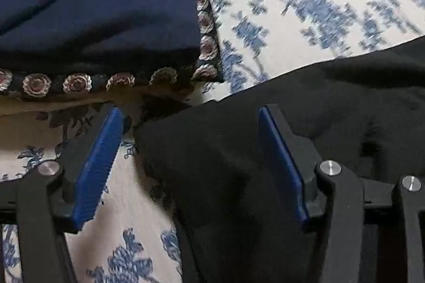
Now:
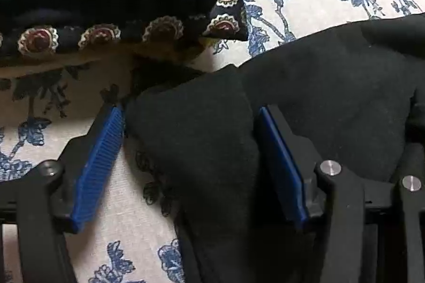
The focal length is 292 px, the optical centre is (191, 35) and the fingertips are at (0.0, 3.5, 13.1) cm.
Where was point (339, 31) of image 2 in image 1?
[304, 71]
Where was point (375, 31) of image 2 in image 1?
[339, 69]
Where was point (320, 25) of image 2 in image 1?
[290, 67]
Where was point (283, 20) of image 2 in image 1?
[259, 65]
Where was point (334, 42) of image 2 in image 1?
[297, 81]
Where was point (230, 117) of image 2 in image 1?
[212, 137]
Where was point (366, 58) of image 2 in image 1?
[326, 92]
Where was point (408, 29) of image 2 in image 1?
[372, 63]
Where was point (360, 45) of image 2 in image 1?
[320, 83]
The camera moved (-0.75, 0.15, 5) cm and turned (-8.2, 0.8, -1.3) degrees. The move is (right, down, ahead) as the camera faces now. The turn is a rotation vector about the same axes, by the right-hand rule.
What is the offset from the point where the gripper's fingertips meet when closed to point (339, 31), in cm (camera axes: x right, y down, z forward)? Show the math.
In image 1: (304, 71)
Lens distortion: too large to triangulate
Depth ~ 14.5 cm
Right of the camera ~ 8.1 cm
Down from the camera ~ -0.2 cm
Offset = (right, down, depth) - fingertips = (8.1, -0.2, 14.5) - (0.0, 3.5, 13.1) = (8.1, -3.7, 1.4) cm
Would the fingertips close on that exact spot? no
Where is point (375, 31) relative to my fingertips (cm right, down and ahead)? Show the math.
In image 1: (339, 69)
Lens distortion: too large to triangulate
Depth ~ 14.9 cm
Right of the camera ~ 11.0 cm
Down from the camera ~ -0.2 cm
Offset = (right, down, depth) - fingertips = (11.0, -0.2, 14.9) - (0.0, 3.5, 13.1) = (11.0, -3.7, 1.8) cm
Would the fingertips close on that exact spot? no
